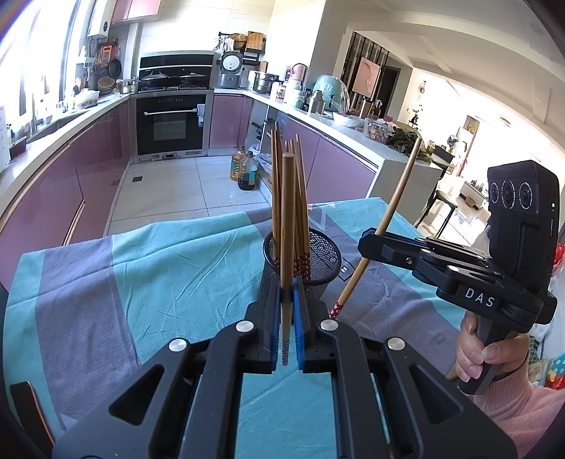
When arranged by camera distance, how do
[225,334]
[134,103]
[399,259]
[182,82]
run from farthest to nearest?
1. [182,82]
2. [134,103]
3. [399,259]
4. [225,334]

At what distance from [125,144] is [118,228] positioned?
1.010 metres

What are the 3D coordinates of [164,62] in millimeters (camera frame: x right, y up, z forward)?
(-1299, 1803, 1563)

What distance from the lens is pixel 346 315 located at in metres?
0.282

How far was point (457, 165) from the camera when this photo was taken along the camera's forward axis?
4.147m

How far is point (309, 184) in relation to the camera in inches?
46.56

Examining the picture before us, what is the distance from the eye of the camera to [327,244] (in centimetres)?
25.6

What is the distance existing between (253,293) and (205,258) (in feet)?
0.292

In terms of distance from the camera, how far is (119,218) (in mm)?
1240

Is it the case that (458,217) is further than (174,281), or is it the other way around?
(458,217)

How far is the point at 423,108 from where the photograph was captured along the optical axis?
357.2 centimetres

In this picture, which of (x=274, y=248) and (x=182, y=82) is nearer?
(x=274, y=248)

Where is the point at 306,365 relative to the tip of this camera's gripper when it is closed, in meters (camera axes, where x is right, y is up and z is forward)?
(0.008, -0.013, -0.066)

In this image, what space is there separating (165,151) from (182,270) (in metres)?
2.201

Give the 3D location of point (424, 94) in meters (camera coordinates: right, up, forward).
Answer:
(3.124, 2.991, 3.387)

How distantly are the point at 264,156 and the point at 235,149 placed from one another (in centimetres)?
79.9

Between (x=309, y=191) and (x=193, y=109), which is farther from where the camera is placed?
(x=193, y=109)

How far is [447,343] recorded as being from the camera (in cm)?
25.4

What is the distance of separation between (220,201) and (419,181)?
138.0cm

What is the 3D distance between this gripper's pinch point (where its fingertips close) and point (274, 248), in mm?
95

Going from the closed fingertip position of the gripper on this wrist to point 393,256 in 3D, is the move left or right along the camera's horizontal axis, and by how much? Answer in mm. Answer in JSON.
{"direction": "right", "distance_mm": 72}

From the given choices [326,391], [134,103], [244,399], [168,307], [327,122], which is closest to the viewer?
[244,399]

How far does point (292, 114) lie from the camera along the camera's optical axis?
47.22 inches

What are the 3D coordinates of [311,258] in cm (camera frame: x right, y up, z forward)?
(3.4, -3.8, 26.6)

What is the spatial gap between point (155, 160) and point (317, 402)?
2453mm

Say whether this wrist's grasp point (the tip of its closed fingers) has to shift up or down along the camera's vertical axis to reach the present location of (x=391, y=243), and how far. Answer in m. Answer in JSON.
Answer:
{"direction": "up", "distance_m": 0.025}

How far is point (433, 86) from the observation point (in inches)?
128.98
